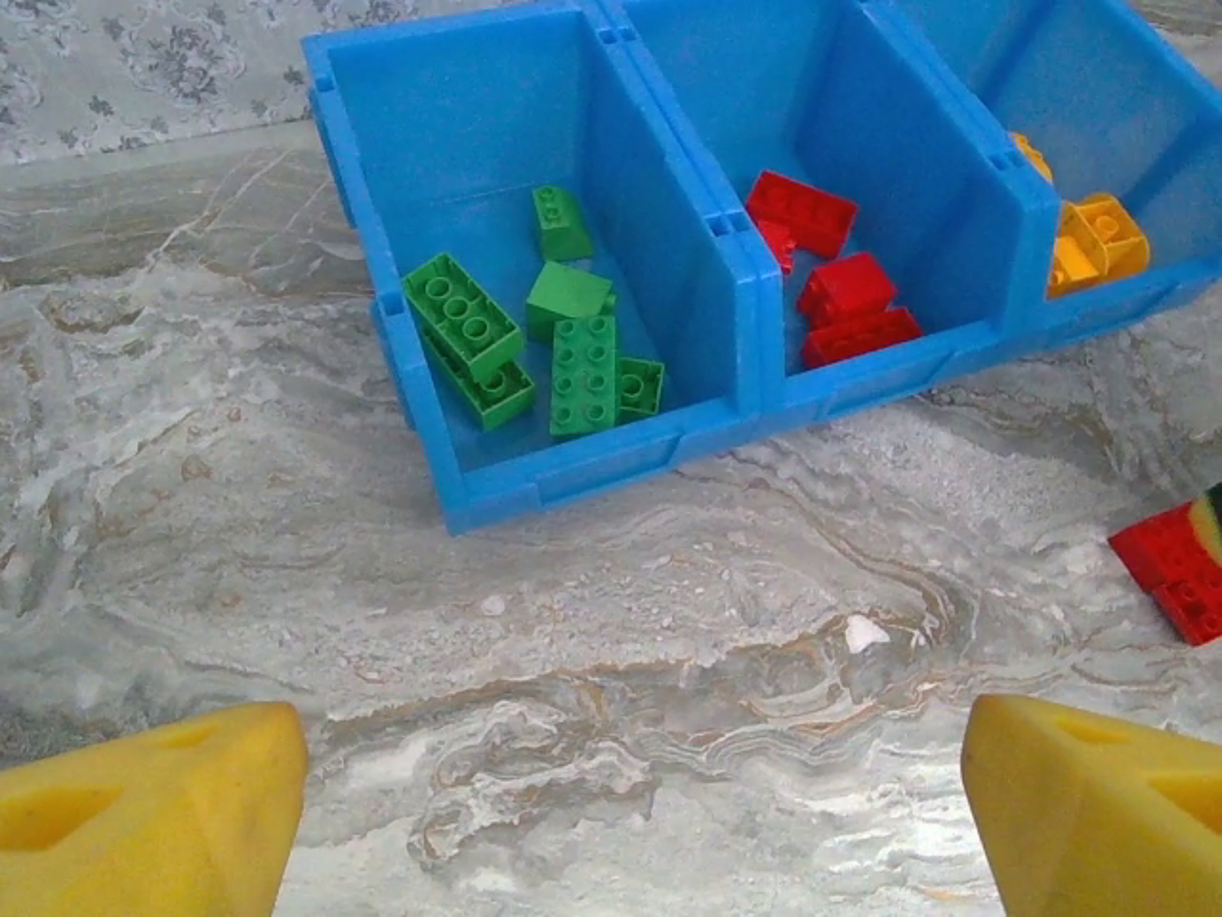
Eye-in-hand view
Can you tell me if the red lego at x=846, y=287 is right or left of the green brick at x=464, y=319 in this shot? Answer in JSON.
Answer:
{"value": "right"}
Relative to where the blue bin at x=652, y=106 is in the frame, is the red lego at x=846, y=287 up or down? Answer in JSON.
Answer:
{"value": "down"}
If the fingers spread to 0.021 m, is the green brick at x=464, y=319 too wide for them? Answer in JSON.
Answer:
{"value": true}
To get to the red lego at x=846, y=287, must the blue bin at x=652, y=106 move right or left in the picture? Answer in JSON.
Answer:
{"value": "right"}
